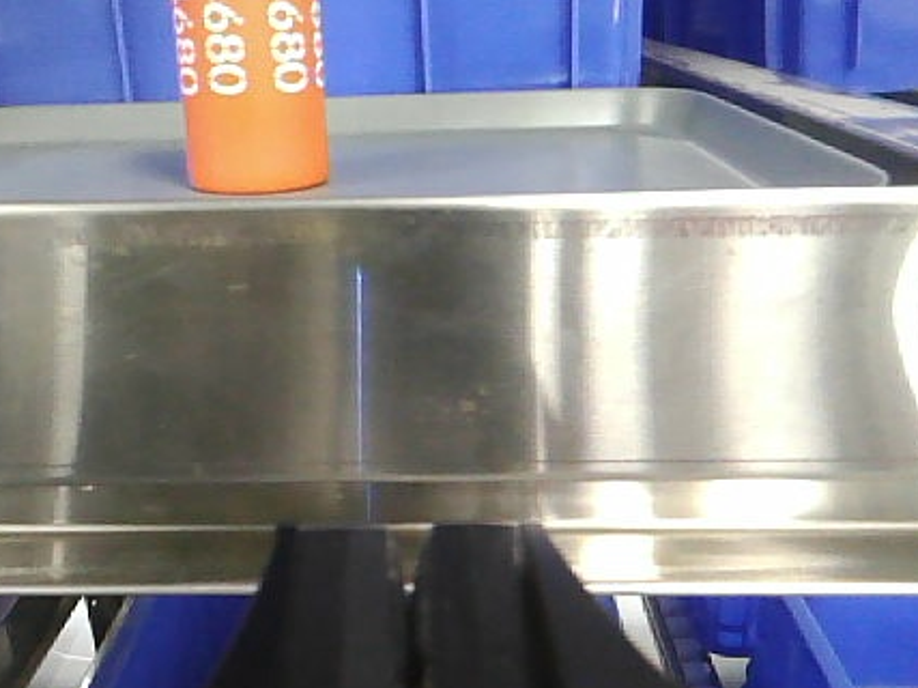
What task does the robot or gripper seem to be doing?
It seems to be approaching a metal surface to pick up or place an item on the tray.

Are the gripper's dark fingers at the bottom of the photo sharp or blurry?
Blurry, out of focus

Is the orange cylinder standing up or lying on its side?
Standing upright

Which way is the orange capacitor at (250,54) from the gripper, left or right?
For the orange capacitor at (250,54), it's left.

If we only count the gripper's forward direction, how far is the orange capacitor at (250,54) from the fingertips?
0.229 m more.

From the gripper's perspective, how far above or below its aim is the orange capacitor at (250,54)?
Move 0.025 m up.

